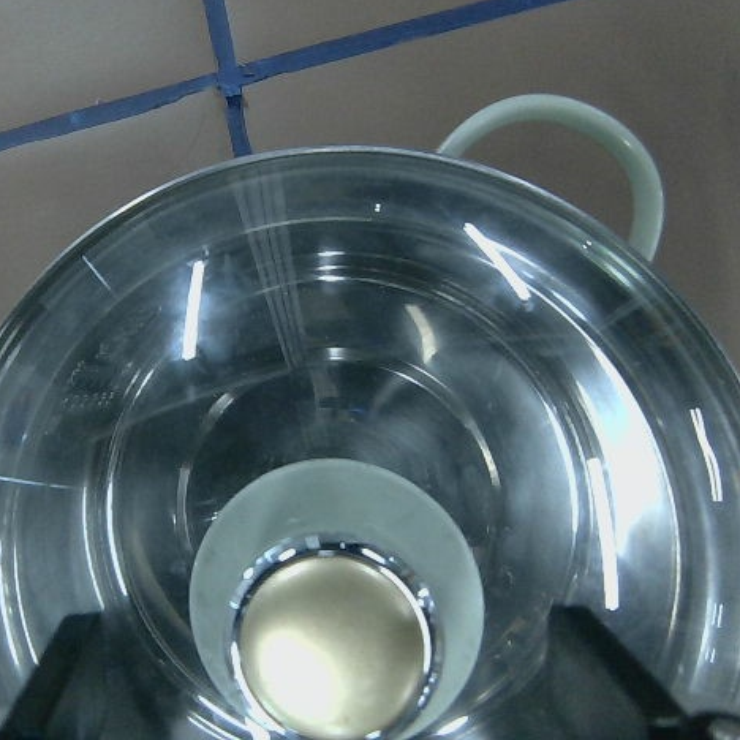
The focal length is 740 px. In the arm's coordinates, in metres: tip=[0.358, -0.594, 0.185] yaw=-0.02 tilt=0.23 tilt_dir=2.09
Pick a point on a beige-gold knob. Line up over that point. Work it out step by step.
Beige-gold knob: at (334, 638)
Spot straight below the gripper: (319, 625)
Error right in the picture ≈ 0.004 m
Error up in the picture ≈ 0.001 m
Picture right, in the arm's axes = (cos(yaw), sin(yaw)) = (cos(-0.02), sin(-0.02)) = (1.000, -0.020)
Picture up, in the arm's axes = (-sin(yaw), cos(yaw)) = (0.020, 1.000)
Move = error right · picture right + error up · picture up = 0.004 · (1.000, -0.020) + 0.001 · (0.020, 1.000) = (0.004, 0.001) m
Goal = tip + move = (0.358, -0.594) + (0.004, 0.001) = (0.362, -0.593) m
Distance to move = √(0.004² + 0.001²) = 0.004 m
Lined up already (within 0.02 m)? 0.004 < 0.02, so yes
